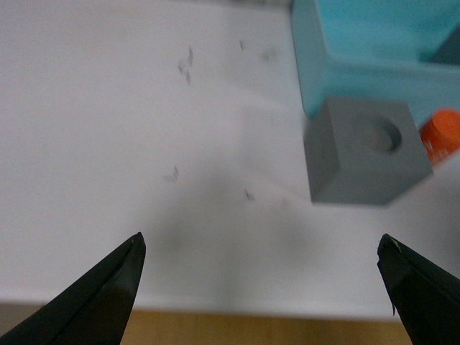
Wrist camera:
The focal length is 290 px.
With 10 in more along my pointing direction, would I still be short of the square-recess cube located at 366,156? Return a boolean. False
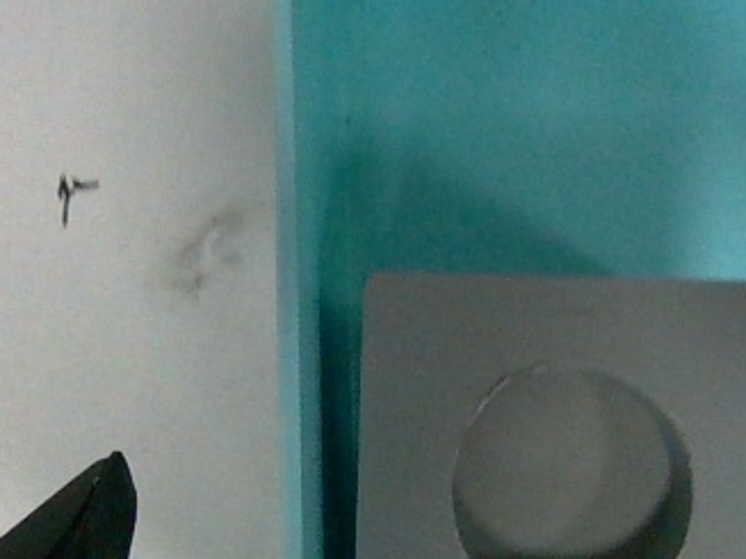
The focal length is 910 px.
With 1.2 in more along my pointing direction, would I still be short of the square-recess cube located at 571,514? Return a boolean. True
